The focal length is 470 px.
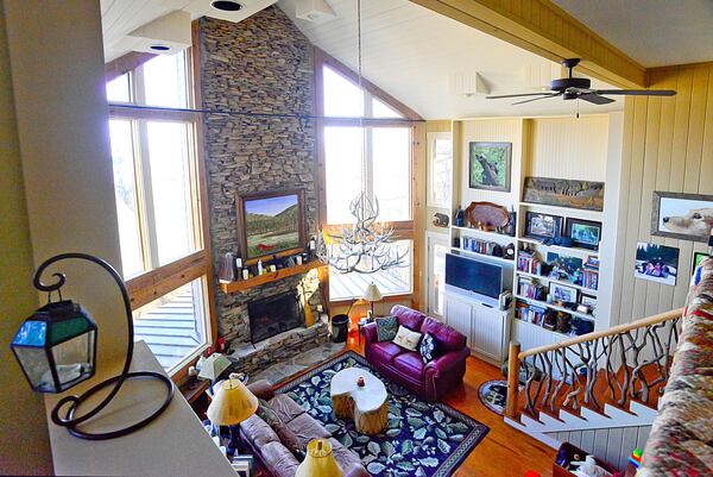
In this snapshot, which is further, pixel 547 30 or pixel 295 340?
pixel 295 340

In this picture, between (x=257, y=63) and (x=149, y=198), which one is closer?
(x=149, y=198)

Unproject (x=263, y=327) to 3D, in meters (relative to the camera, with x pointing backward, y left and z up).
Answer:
(-7.93, 1.59, -1.52)

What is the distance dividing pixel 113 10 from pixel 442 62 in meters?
4.66

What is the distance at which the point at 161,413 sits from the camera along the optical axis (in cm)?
108

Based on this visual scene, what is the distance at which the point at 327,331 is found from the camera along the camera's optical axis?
8688mm

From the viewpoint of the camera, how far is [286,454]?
4629mm

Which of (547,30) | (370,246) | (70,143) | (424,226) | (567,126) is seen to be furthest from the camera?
(424,226)

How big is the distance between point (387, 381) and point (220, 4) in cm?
583

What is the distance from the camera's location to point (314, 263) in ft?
27.3

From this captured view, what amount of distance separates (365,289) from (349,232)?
375 centimetres

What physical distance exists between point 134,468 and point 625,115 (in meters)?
6.38

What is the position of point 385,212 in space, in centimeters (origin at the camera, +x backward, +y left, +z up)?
(-926, -58, 52)

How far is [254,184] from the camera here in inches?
297

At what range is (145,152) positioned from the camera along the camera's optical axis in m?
5.93

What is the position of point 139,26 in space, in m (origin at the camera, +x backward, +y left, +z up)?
(-3.99, 1.86, 1.81)

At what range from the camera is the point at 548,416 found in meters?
5.69

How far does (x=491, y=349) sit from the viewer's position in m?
8.13

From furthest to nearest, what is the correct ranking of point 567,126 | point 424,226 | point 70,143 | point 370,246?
point 424,226 > point 567,126 > point 370,246 > point 70,143

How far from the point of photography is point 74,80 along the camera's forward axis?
1051 millimetres

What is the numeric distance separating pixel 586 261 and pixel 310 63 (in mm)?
5473

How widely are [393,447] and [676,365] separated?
17.7 ft
